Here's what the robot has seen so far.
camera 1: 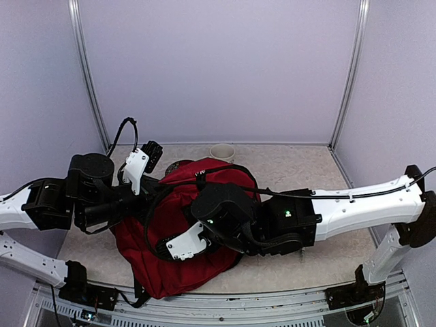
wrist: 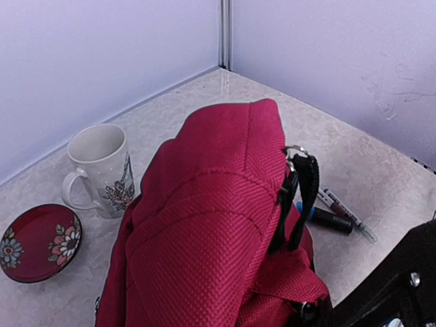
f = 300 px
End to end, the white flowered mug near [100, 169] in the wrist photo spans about 14 cm.
